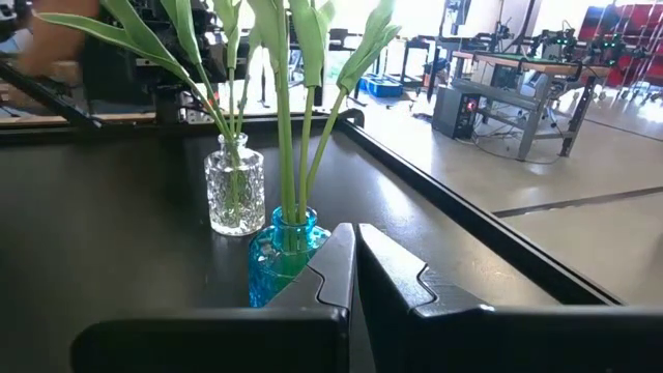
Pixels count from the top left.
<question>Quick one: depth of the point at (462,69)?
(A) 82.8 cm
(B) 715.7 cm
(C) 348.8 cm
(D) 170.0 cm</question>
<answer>C</answer>
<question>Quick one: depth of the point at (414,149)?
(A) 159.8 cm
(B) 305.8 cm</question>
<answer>B</answer>
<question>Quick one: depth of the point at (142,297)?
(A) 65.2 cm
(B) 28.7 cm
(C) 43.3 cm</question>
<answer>B</answer>
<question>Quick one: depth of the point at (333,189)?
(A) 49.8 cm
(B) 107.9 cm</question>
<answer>A</answer>
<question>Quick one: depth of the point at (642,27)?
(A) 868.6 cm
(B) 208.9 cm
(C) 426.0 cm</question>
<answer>C</answer>
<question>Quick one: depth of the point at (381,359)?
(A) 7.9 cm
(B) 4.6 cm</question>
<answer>A</answer>
